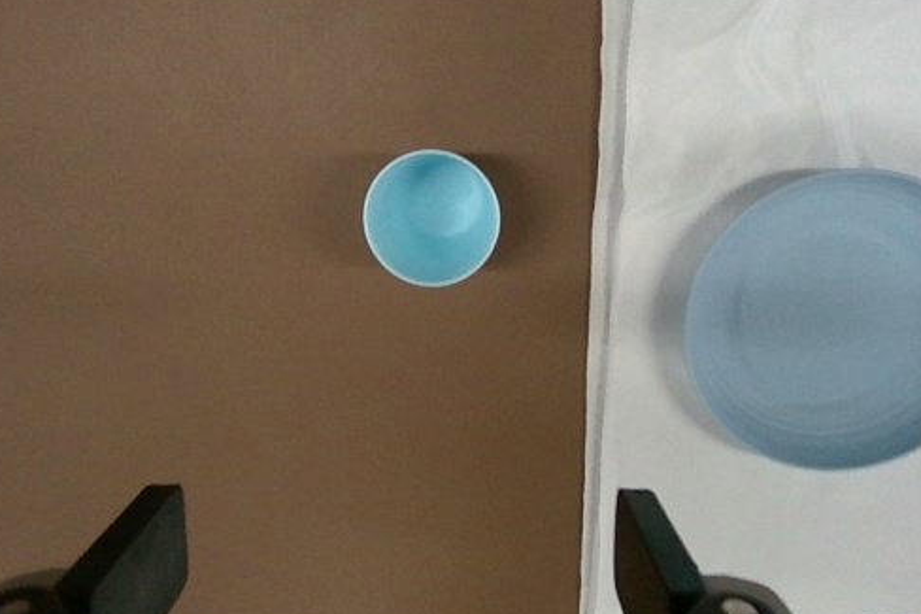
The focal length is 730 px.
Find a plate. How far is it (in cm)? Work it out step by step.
Position in the image: (848, 307)
Edges: (847, 170), (847, 465)
Span in pixels = 465 - 170 = 295 px
Physical span ≈ 19.3 cm
Distance = focal length * physical span / span in pixels = 730 * 19.3 / 295 = 47.8 cm
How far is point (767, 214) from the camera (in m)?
0.460
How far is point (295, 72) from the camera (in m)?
0.472
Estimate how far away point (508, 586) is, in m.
0.533
